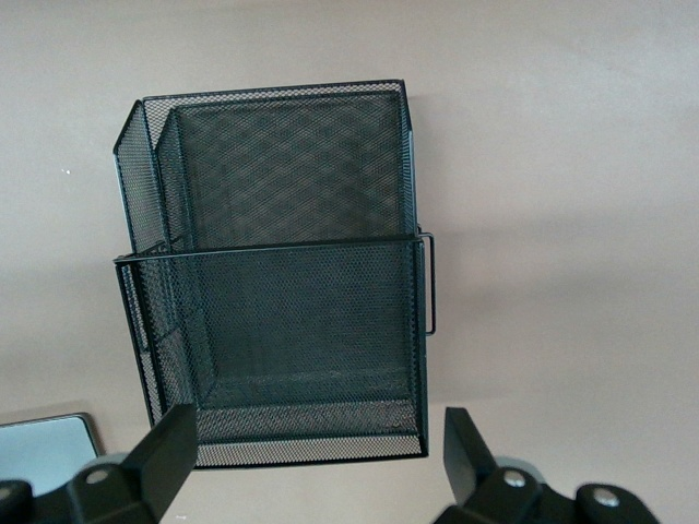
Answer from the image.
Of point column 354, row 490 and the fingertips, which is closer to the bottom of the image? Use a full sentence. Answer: Point column 354, row 490 is nearer the bottom of the image than the fingertips.
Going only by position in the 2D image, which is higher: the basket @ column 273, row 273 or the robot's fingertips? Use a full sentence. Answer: The basket @ column 273, row 273 is higher in the 2D image.
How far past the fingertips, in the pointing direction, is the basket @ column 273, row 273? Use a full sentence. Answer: Counting only the direction the gripper points, the basket @ column 273, row 273 is ahead of the jaw tips by 331 mm.
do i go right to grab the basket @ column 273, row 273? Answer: No
